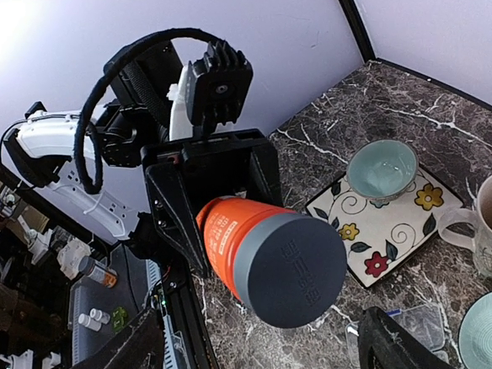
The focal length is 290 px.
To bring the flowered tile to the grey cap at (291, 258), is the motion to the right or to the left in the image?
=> left
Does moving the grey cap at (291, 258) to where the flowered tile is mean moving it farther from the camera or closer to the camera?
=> farther
